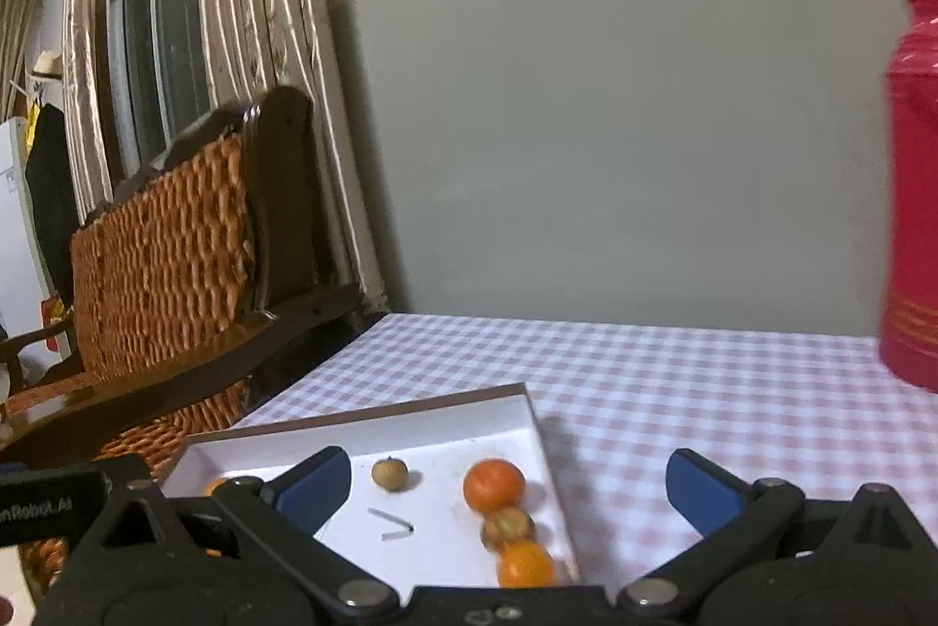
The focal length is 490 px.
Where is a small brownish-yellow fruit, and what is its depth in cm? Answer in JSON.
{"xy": [505, 527], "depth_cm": 28.6}
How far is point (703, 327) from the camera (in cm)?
57.9
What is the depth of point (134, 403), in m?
0.42
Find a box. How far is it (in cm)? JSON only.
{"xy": [439, 434], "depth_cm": 41.0}
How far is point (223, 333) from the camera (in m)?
0.60
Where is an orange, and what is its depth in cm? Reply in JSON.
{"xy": [494, 485], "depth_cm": 31.1}
